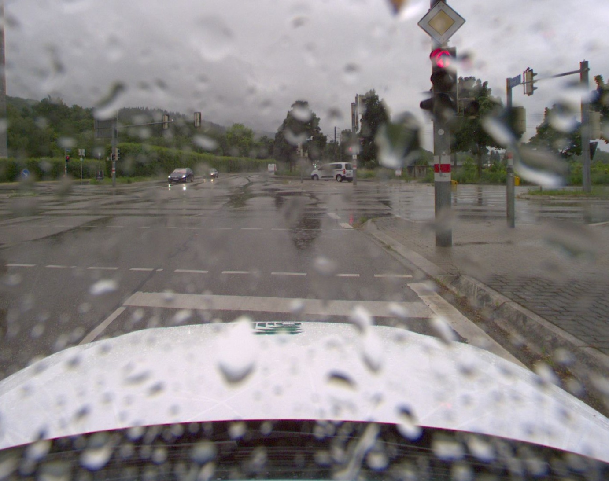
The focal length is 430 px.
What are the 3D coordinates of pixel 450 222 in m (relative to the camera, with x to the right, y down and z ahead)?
(3.56, -0.51, 11.11)

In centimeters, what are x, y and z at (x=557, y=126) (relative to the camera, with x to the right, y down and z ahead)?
(2948, -1341, 5199)

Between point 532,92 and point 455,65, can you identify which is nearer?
point 455,65

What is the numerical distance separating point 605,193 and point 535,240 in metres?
12.5

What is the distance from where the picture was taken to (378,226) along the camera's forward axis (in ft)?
33.2

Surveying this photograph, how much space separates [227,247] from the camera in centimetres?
780

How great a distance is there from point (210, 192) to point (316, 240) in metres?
16.4

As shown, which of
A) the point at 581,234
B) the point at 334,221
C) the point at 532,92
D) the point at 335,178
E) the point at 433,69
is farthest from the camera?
the point at 335,178

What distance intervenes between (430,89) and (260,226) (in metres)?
5.06

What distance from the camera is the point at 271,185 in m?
30.7

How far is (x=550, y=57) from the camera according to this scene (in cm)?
720

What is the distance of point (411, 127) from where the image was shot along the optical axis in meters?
7.79

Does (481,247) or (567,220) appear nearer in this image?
(481,247)

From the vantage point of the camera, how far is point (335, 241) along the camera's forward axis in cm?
832

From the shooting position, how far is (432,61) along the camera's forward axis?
23.8 ft

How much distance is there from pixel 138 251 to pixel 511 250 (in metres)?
6.34

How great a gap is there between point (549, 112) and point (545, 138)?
3.16 meters

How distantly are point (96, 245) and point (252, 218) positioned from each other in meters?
4.77

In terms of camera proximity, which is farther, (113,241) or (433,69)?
(113,241)

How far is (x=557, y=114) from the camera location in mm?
51937

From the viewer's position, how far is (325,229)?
9906 millimetres

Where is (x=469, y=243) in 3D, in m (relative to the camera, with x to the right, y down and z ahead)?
(2.86, -0.01, 8.03)

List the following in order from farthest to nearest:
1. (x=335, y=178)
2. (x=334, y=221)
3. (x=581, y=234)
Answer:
(x=335, y=178) > (x=334, y=221) > (x=581, y=234)
